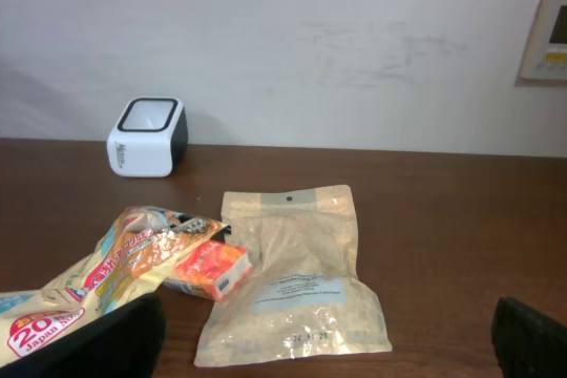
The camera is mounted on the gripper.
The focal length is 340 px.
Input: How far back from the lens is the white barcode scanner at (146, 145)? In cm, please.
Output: 48.5 cm
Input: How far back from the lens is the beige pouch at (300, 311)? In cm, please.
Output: 26.4 cm
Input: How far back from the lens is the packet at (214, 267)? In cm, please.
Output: 29.9 cm
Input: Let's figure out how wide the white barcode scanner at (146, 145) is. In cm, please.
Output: 11.7 cm
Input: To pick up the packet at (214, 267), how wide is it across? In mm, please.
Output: 56 mm
